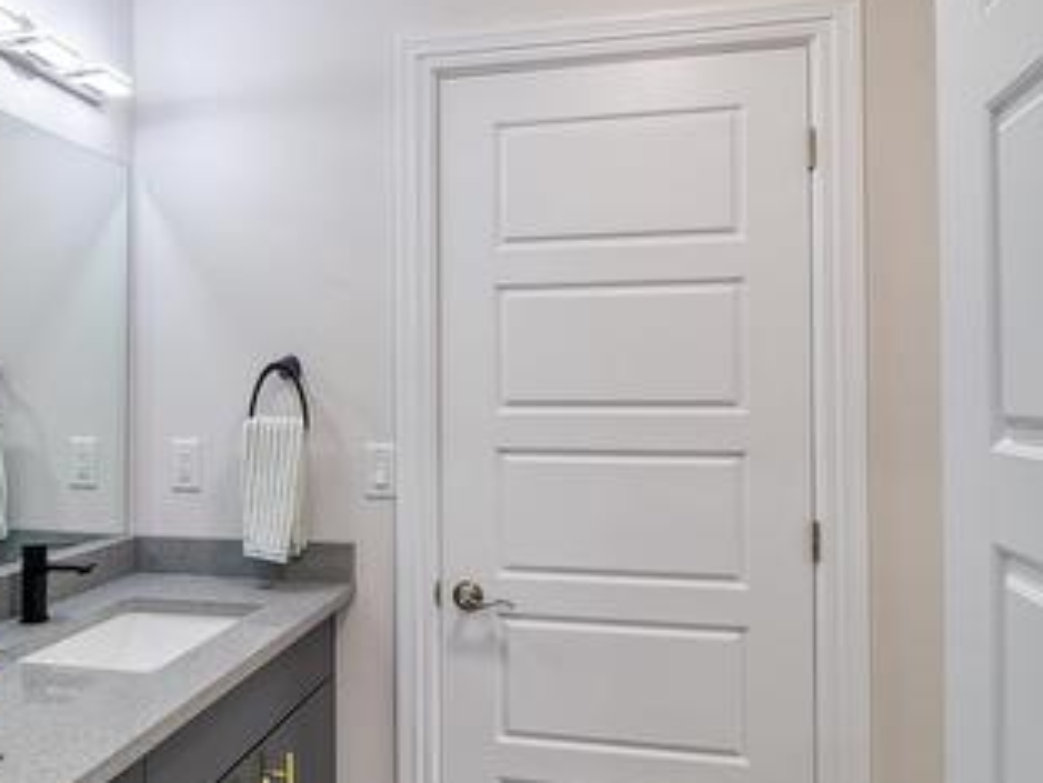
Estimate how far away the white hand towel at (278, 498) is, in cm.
204.1
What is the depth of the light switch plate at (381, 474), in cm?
208.0
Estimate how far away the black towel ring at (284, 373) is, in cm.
212.1
